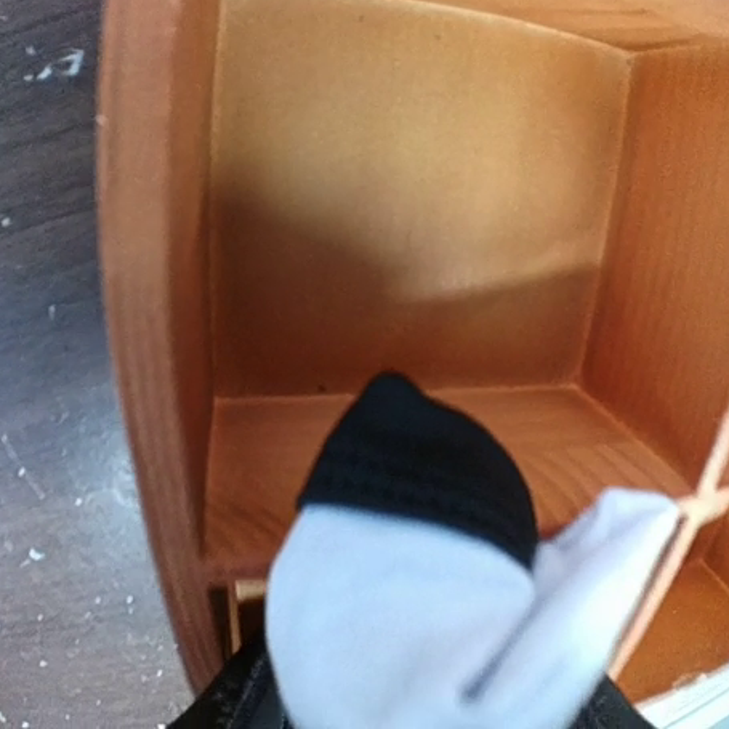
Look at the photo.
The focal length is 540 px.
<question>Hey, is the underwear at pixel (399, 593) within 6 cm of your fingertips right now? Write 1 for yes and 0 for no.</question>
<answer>1</answer>
